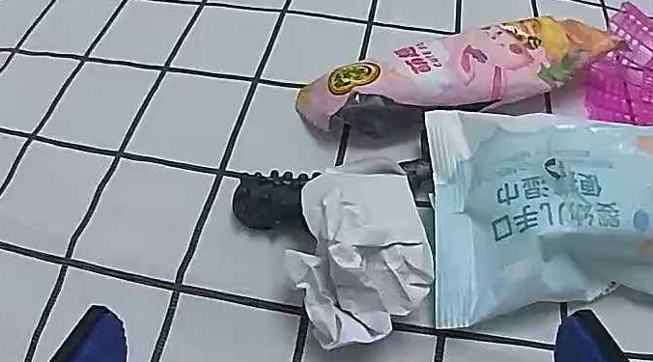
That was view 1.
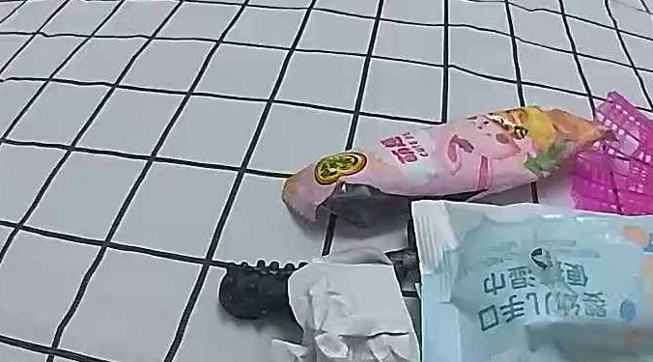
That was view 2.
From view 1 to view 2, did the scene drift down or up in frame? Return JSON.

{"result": "down"}

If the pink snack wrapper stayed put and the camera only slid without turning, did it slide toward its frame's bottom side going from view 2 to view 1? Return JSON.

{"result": "yes"}

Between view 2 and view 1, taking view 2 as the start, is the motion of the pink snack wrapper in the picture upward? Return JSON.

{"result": "yes"}

